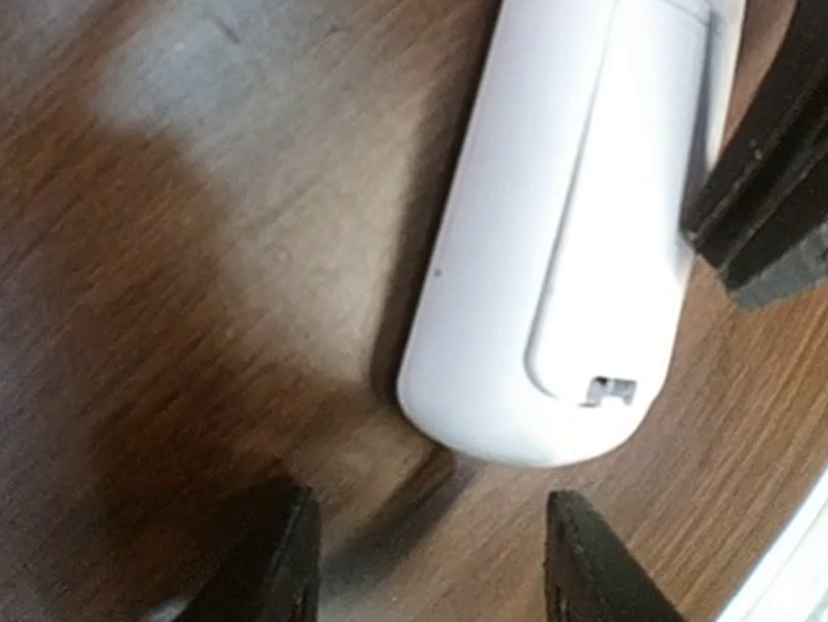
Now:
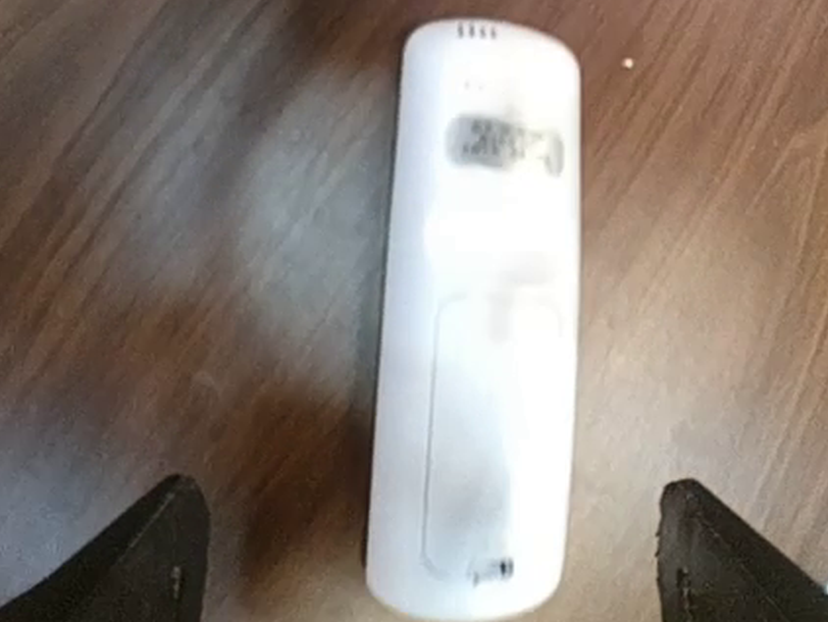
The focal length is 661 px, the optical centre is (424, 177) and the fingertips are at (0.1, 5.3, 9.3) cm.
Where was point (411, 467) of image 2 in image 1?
[535, 208]
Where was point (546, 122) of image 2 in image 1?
out of view
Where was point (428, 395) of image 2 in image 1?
[584, 109]
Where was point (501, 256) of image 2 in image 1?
out of view
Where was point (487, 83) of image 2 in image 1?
out of view
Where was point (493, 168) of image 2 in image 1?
out of view
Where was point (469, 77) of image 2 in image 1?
out of view
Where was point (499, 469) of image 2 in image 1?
[651, 249]
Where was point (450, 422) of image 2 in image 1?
[605, 159]
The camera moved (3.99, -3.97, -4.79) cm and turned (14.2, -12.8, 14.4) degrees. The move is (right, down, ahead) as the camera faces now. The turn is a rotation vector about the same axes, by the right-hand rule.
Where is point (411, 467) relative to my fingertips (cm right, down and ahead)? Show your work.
In image 1: (535, 208)
Lens distortion: large, but it mostly cancels out here
With the camera's turn undone = (535, 208) rotated by (-14.2, 12.8, -14.4) degrees = (729, 332)
Parallax in x = 729 - 411 = 318 px
Pixels from centre = 729 - 424 = 305 px
Depth = (focal length · move right - pixels from centre · move ahead) / parallax = (661 · 3.99 - 305 · (-4.79)) / 318 = (2637.39 - (-1460.95)) / 318 = 4098.34 / 318 = 12.9 cm
Right of the camera ≈ -0.3 cm
Down from the camera ≈ 6.1 cm
From the fingertips = (right, down, depth) - fingertips = (-0.3, 6.1, 12.9) - (0.1, 5.3, 9.3) = (-0.4, 0.8, 3.6) cm
Between the fingers? no
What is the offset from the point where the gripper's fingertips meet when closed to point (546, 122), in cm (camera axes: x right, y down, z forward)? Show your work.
In image 1: out of view, so can't triangulate
Estimated depth ≈ 14.8 cm
Right of the camera = (x - centre x) · depth / focal length = (546 - 424) · 14.8 / 661 = 2.7 cm
Down from the camera = (y - centre y) · depth / focal length = (122 - 177) · 14.8 / 661 = -1.2 cm
From the fingertips = (right, down, depth) - fingertips = (2.7, -1.2, 14.8) - (0.1, 5.3, 9.3) = (2.6, -6.5, 5.5) cm
Between the fingers? no
